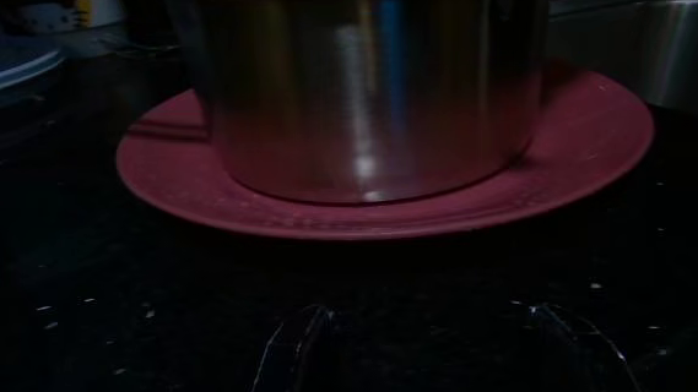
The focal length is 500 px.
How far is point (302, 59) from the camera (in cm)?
15.6
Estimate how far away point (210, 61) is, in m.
0.165
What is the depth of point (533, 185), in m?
0.161
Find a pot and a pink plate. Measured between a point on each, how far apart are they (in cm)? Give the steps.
Pot: at (362, 90), depth ≈ 16.3 cm
Pink plate: at (594, 135), depth ≈ 16.9 cm
Difference across the image ≈ 8.0 cm
Depth difference = 16.9 − 16.3 = 0.6 cm
Straight-line distance = √(difference across the image² + depth difference²) = √(8.0² + 0.6²) = 8.0 cm
